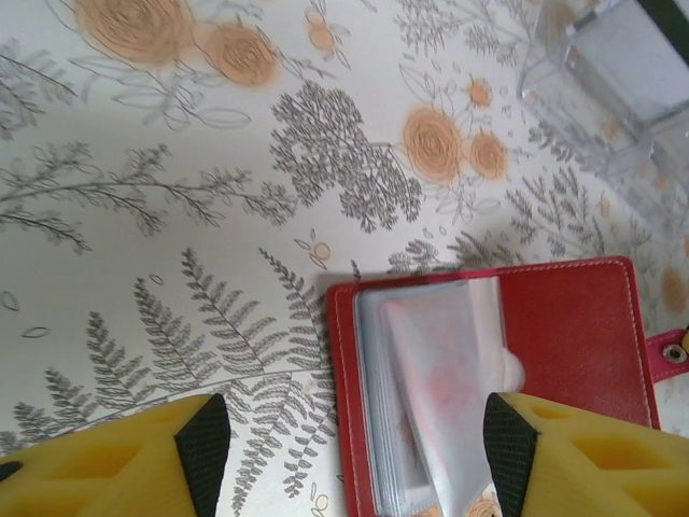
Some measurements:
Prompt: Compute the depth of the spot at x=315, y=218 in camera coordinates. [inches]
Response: 7.3 inches.

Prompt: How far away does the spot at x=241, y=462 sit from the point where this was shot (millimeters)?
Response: 158 millimeters.

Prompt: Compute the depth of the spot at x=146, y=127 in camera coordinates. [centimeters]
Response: 15.5 centimeters.

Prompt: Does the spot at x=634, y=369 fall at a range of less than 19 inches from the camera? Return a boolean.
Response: True

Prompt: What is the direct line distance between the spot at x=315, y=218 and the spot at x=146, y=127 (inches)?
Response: 2.9 inches.

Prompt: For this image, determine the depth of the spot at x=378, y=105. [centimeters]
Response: 21.1 centimeters.

